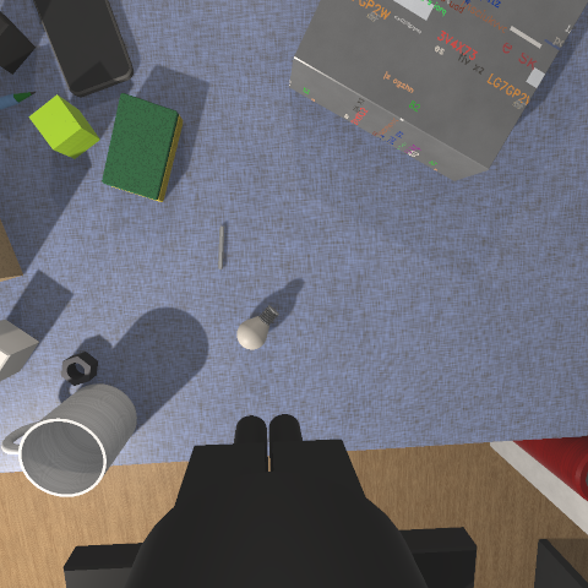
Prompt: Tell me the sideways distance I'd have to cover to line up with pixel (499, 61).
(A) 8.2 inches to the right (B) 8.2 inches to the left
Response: (A)

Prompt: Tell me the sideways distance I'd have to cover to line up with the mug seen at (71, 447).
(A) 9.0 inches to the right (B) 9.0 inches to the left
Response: (B)

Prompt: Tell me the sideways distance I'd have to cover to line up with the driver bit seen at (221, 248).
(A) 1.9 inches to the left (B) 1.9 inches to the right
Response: (A)

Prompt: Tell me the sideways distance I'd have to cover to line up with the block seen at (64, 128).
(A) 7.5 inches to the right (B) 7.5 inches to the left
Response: (B)

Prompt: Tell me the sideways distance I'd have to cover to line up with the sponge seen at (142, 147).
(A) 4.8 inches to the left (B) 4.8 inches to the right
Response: (A)

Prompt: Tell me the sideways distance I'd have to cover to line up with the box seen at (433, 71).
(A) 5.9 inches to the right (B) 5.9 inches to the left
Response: (A)

